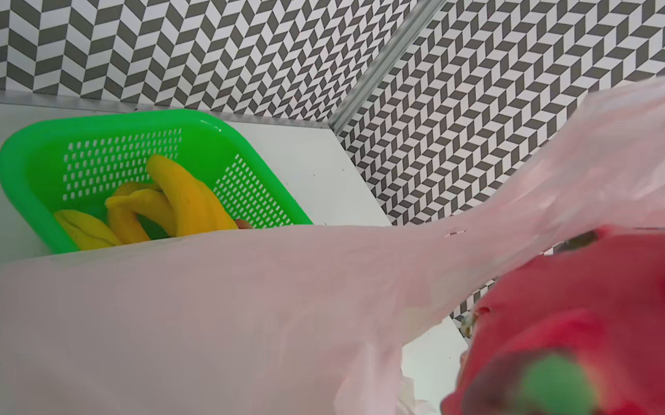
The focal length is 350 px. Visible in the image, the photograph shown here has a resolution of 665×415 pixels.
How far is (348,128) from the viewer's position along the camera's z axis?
3.050 feet

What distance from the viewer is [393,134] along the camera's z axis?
2.807 feet

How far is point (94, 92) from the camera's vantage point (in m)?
0.520

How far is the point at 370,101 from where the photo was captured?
88.0 centimetres

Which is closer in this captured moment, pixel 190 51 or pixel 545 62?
pixel 190 51

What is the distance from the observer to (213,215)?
38.7 cm

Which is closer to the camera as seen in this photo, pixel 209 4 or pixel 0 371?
pixel 0 371

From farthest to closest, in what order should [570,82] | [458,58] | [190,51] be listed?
[458,58] > [570,82] > [190,51]

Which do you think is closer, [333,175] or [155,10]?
[155,10]

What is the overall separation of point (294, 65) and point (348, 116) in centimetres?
24.8

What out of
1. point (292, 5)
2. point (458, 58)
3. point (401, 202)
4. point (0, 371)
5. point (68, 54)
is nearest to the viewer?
point (0, 371)

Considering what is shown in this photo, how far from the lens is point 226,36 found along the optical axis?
56.7 centimetres

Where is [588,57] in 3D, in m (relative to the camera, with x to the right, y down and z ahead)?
(0.455, -0.248, 0.617)

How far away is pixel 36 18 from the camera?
16.52 inches

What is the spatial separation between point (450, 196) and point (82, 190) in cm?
67.5

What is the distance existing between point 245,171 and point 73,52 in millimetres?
241

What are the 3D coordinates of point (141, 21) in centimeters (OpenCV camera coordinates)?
(-24.1, -21.9, 48.2)

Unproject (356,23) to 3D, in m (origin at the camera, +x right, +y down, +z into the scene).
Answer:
(0.052, -0.328, 0.701)

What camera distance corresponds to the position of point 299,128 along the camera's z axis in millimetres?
804

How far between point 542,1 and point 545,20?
3.2cm

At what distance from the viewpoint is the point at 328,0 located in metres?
0.622

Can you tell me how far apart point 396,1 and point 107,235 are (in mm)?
644

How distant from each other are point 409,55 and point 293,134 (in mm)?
313
